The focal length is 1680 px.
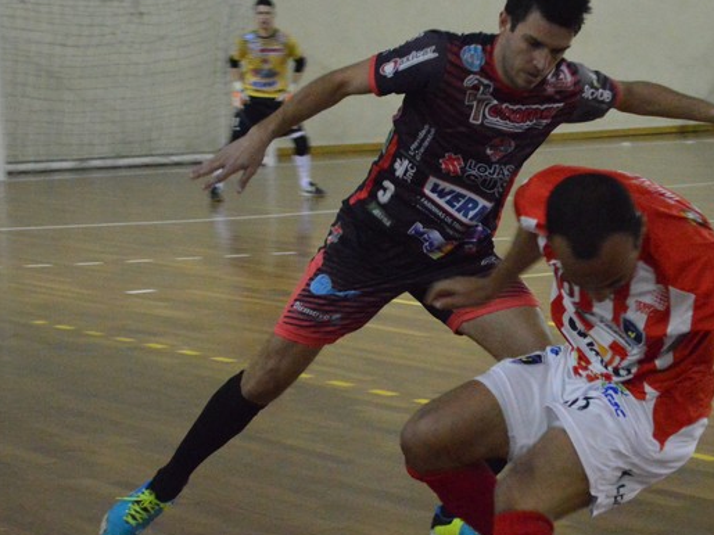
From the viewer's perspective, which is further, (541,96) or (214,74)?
(214,74)

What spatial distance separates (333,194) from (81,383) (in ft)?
29.6

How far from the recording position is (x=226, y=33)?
20.4m

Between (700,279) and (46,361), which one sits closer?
(700,279)

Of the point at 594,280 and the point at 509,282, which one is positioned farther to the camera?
the point at 509,282

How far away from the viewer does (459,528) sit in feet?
15.0

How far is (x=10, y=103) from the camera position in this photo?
1917cm

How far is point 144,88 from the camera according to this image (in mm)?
20055

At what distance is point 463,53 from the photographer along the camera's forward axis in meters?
4.60

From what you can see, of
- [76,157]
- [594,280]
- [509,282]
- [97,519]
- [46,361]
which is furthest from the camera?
[76,157]

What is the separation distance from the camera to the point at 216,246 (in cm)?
1225

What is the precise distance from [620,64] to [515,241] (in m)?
20.3

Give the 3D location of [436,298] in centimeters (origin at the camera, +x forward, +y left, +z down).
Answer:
(441, -21, 8)

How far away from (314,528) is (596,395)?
5.10ft

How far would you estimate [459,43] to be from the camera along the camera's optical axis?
15.2 feet

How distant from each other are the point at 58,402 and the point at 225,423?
223cm

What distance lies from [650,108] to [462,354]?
313cm

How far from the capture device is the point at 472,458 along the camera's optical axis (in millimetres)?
3931

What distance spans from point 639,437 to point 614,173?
0.57 m

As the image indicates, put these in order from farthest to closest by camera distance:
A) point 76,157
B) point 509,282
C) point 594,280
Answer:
point 76,157 > point 509,282 > point 594,280

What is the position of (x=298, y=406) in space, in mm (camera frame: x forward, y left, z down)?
(6717, 232, 555)

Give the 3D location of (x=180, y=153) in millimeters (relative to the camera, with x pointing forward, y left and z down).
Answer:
(20419, 2109, -1371)

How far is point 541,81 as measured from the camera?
14.6 feet
